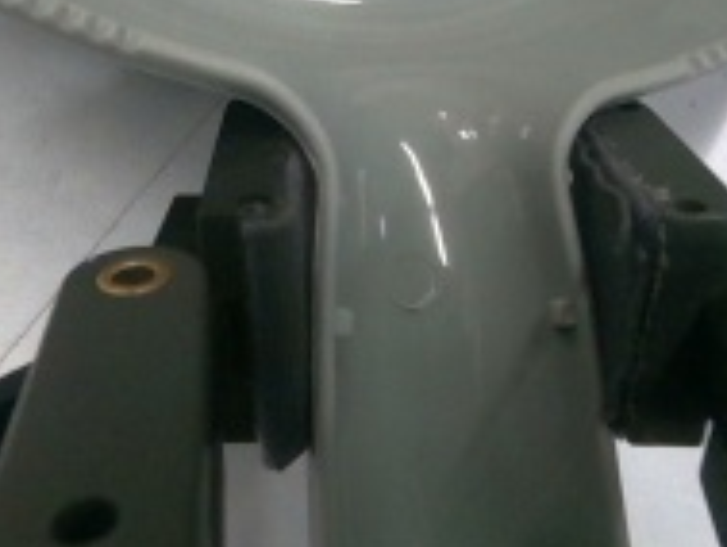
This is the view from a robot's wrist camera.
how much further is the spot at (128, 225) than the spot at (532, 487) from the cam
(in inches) 1.1
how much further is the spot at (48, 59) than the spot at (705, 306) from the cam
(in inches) 1.2
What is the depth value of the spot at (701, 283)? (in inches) 3.0
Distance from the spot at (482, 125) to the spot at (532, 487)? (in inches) 1.6
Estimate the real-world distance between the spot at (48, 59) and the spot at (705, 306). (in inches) 3.4
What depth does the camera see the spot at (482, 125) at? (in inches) 3.7
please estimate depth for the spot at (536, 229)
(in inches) 3.6
